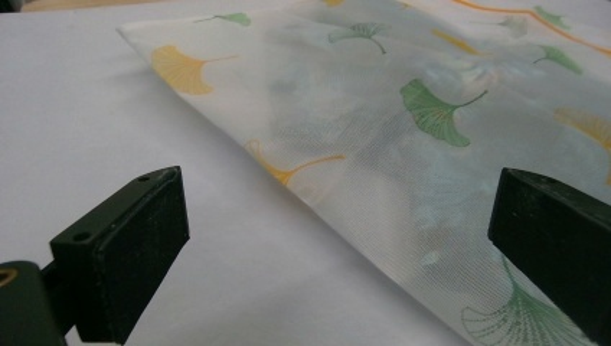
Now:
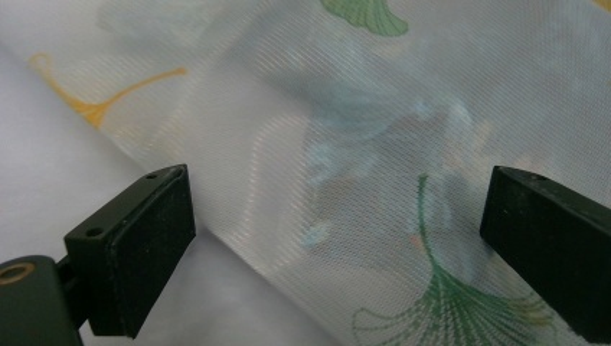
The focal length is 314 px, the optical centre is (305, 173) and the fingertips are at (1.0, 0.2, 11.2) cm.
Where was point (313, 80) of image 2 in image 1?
[413, 169]
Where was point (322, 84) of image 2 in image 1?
[419, 172]
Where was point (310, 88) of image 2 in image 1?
[412, 174]
